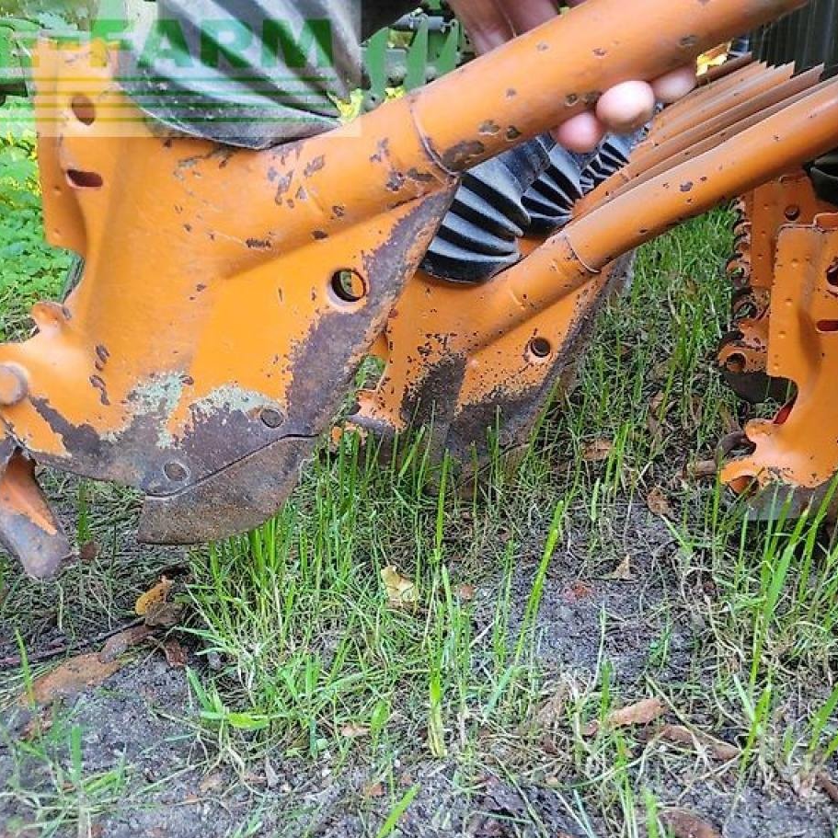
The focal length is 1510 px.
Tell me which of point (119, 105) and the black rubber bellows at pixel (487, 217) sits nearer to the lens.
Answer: point (119, 105)
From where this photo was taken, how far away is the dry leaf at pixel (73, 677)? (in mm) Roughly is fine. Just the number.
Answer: 994
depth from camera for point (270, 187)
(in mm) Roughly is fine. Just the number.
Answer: 895
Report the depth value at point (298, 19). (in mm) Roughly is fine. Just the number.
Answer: 874
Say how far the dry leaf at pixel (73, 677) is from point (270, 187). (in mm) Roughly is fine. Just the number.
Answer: 354
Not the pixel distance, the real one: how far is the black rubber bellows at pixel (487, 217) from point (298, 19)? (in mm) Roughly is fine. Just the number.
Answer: 290
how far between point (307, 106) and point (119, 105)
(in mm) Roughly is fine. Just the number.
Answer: 109
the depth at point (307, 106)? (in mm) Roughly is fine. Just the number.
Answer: 904
